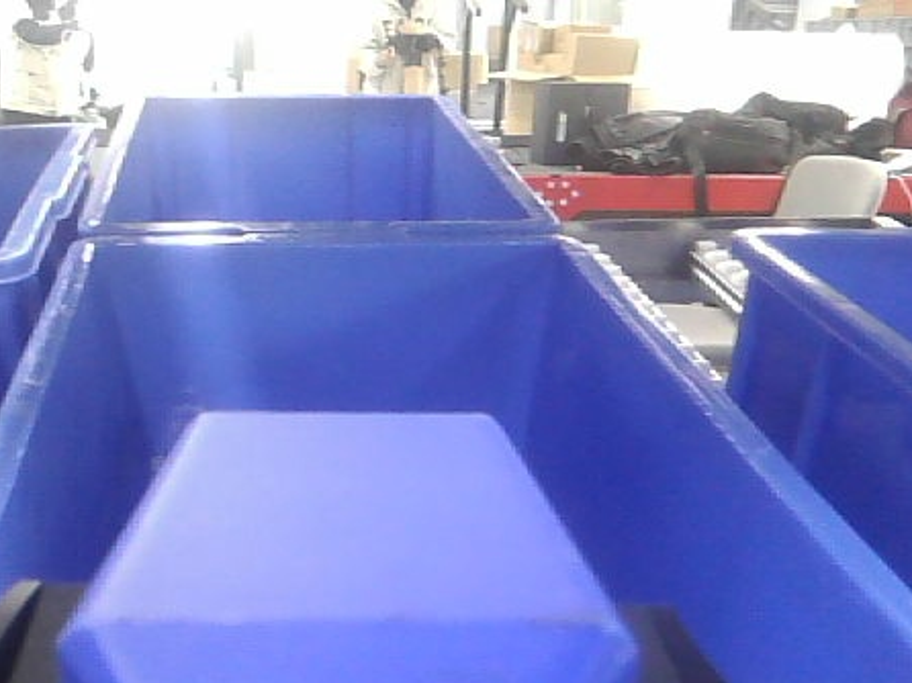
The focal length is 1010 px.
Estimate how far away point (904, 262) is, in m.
0.74
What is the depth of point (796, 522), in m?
0.41
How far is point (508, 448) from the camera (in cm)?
11.7
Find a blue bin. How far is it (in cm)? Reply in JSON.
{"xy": [264, 162], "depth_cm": 110.4}
